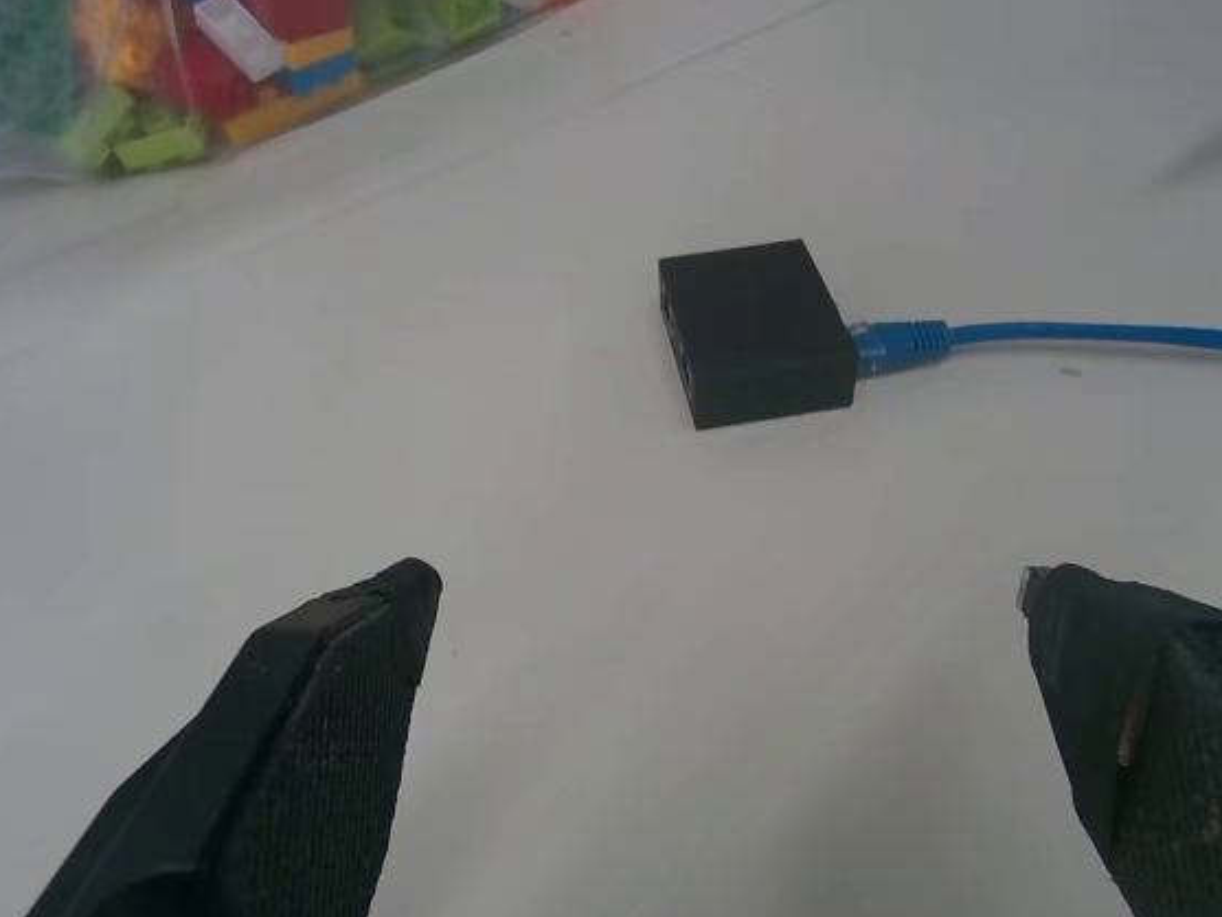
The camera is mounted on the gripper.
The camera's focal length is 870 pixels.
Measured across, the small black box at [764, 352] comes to 45 millimetres.
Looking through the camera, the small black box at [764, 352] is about 222 millimetres away.
